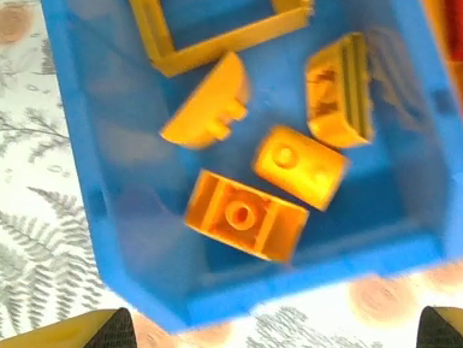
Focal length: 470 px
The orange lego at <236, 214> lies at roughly 0.25 m from the camera.
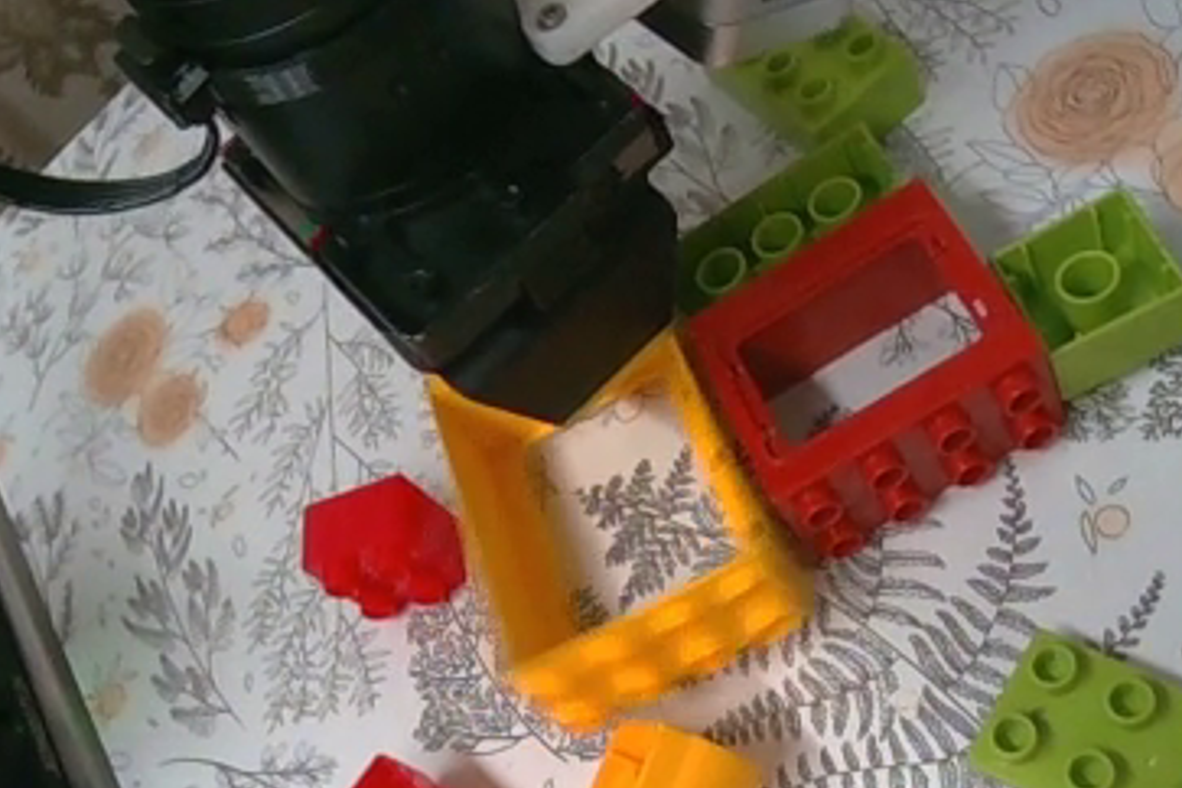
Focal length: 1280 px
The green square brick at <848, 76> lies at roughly 0.33 m from the camera.
